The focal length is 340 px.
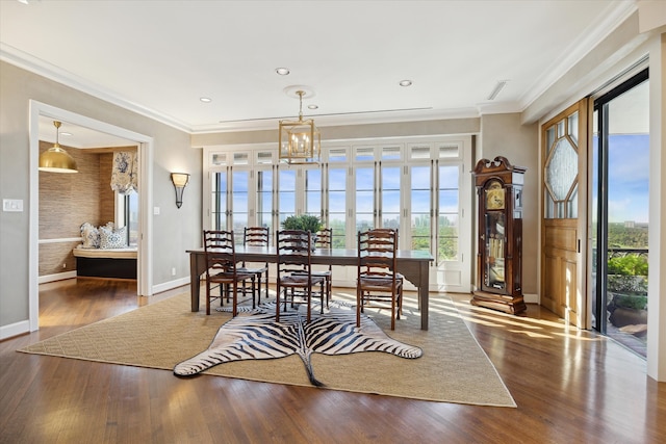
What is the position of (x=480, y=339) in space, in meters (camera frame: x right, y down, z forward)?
(1.44, 1.15, 3.37)

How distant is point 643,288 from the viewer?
318cm

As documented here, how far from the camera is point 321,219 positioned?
5.99m

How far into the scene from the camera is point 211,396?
2.25 meters

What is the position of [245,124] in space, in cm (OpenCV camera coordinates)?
(-153, -170, 598)

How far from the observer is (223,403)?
216 cm

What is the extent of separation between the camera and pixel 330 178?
236 inches

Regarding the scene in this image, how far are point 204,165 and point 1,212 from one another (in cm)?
346

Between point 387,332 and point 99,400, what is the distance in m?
2.45

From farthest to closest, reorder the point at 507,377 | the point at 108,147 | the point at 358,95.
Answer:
1. the point at 108,147
2. the point at 358,95
3. the point at 507,377

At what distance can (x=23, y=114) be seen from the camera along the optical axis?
3.49 metres

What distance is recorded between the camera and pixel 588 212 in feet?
11.8

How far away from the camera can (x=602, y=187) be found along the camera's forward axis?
356cm

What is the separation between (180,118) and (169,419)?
196 inches

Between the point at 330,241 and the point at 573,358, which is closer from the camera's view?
the point at 573,358

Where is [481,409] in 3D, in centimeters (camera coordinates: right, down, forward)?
(91, 115, 210)

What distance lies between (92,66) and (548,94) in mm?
5150

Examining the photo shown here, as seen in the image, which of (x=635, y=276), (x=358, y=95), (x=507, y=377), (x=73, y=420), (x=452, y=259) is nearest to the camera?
(x=73, y=420)

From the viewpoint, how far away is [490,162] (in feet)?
15.0

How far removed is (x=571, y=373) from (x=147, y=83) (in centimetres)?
523

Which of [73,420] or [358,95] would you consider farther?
[358,95]

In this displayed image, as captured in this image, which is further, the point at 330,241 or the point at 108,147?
the point at 108,147

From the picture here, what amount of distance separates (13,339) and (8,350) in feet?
1.26
